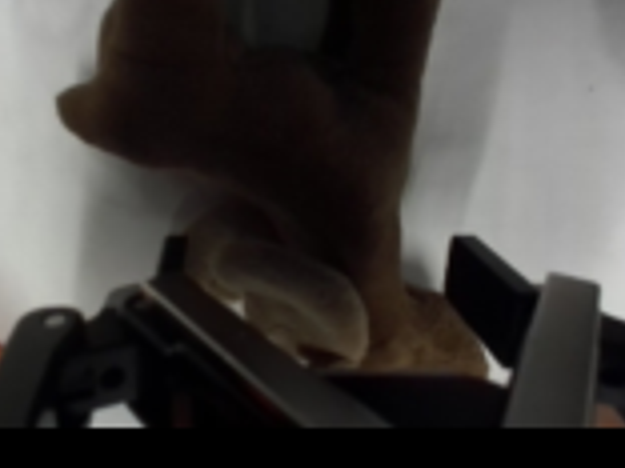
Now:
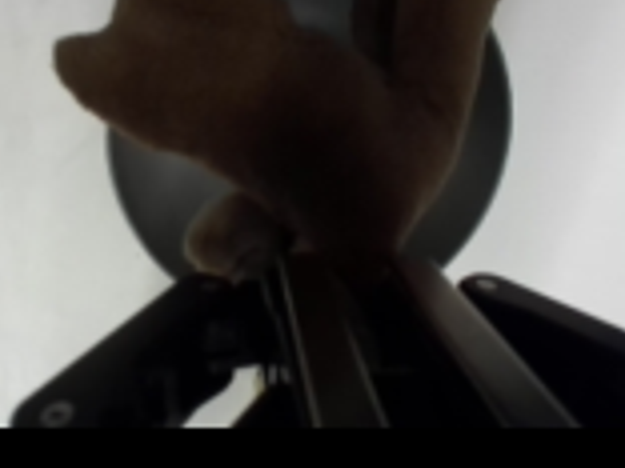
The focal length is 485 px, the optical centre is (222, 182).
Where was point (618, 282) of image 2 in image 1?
out of view
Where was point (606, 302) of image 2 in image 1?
out of view
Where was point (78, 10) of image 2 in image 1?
out of view
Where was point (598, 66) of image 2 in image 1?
out of view
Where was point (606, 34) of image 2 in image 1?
out of view
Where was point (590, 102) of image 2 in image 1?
out of view
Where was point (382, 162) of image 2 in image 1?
moved
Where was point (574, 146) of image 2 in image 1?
out of view
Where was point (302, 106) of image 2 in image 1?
moved
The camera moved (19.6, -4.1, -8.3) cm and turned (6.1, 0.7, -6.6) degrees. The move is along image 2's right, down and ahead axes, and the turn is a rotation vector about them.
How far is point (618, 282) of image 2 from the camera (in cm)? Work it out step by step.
In image 1: out of view, so can't triangulate
Estimated depth ≈ 29.6 cm
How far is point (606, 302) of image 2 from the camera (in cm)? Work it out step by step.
In image 1: out of view, so can't triangulate
Estimated depth ≈ 29.9 cm
